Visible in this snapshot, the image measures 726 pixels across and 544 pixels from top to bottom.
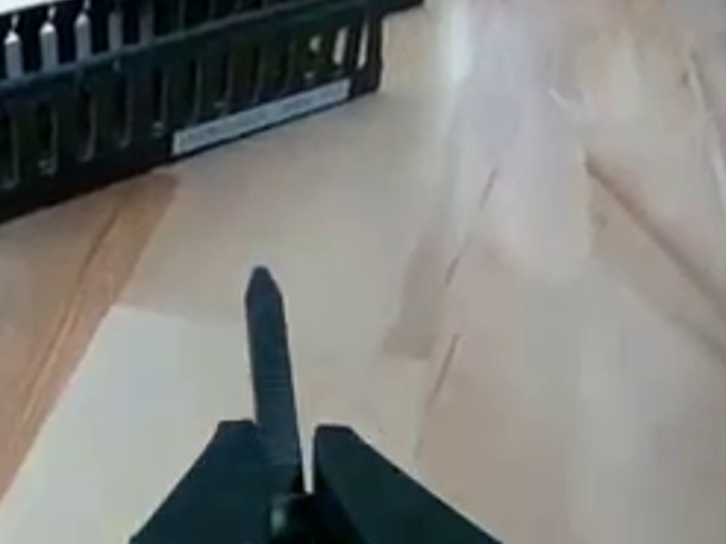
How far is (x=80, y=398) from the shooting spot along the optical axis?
240 millimetres

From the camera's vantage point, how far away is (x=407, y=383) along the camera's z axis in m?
0.264

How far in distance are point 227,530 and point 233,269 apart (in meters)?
0.219

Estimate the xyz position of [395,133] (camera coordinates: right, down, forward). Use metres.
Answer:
(0.011, -0.053, 0.373)

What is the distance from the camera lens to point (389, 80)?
40.6 cm

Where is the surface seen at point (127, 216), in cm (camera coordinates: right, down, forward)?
(-7.8, -1.8, 30.7)

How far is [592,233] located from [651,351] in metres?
0.058

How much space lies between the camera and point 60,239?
292 millimetres

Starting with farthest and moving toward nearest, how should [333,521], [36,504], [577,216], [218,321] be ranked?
[577,216] > [218,321] > [36,504] > [333,521]

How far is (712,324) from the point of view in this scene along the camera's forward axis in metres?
0.304

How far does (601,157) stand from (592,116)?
32 millimetres

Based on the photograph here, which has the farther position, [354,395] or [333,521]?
[354,395]

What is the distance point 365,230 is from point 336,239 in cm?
1.1

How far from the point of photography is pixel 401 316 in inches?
11.25

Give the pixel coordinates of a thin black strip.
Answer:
(268, 363)

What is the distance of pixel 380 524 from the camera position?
0.079 m

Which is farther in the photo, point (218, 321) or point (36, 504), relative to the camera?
point (218, 321)

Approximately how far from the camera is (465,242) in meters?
0.321
